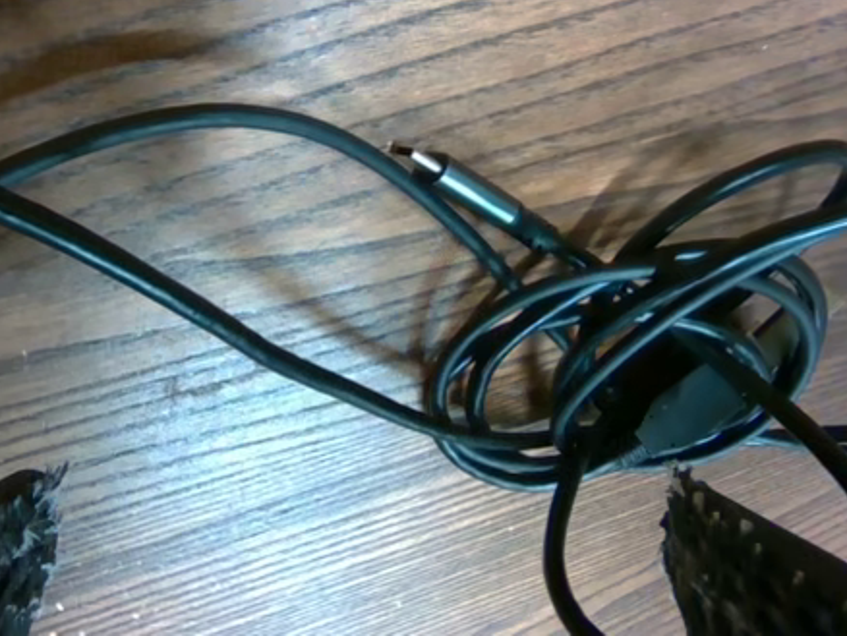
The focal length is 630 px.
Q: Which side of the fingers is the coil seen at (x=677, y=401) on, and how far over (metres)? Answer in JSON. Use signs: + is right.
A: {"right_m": 0.079}
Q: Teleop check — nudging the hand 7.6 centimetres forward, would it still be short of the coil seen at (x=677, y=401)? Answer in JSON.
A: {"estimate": false}
